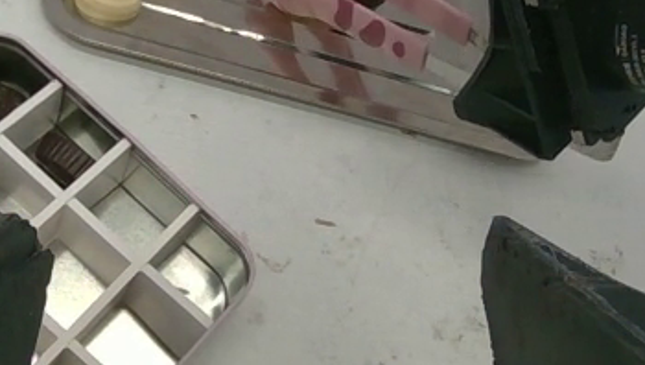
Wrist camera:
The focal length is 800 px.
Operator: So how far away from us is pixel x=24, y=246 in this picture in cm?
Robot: 13.4
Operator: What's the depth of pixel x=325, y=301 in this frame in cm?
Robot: 44.4
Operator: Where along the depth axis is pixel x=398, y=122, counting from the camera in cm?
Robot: 50.7
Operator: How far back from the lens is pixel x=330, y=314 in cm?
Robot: 44.1
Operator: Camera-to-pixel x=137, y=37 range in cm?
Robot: 46.3
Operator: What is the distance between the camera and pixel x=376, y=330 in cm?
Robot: 44.7
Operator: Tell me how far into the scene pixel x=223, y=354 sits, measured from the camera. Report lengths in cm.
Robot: 41.1
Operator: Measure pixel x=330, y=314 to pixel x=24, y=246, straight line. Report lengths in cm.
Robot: 31.8
